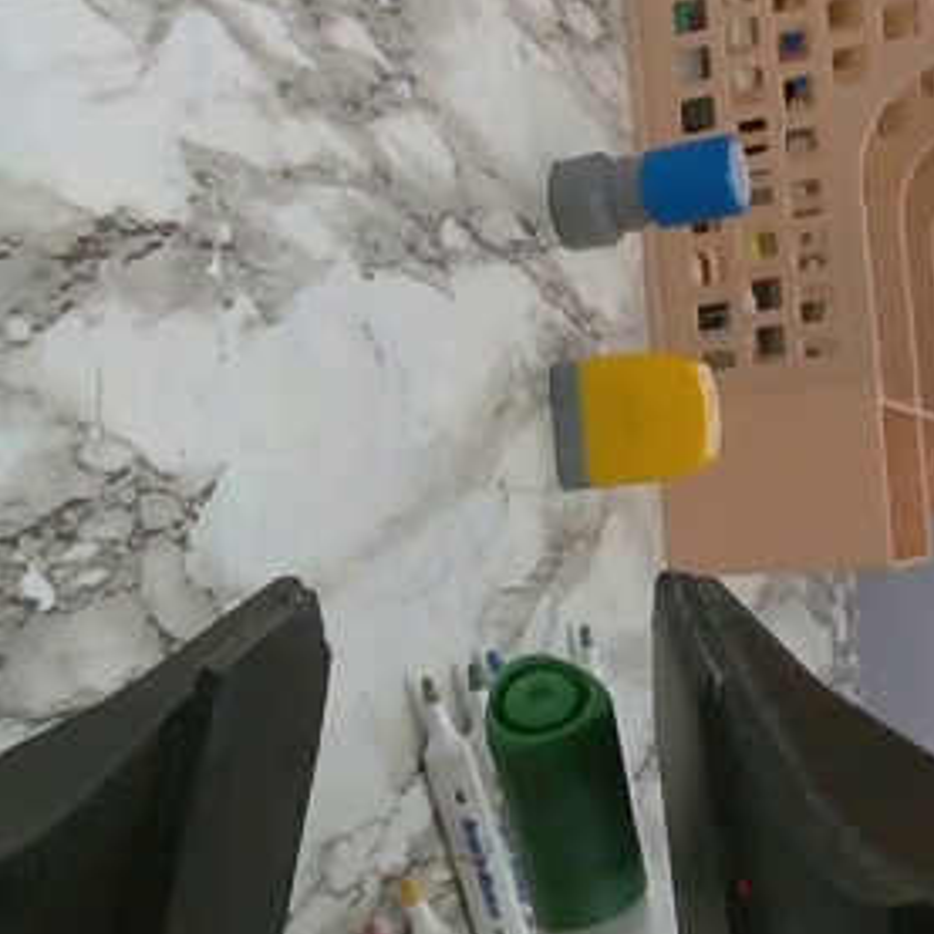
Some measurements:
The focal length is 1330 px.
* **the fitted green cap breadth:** 12 mm.
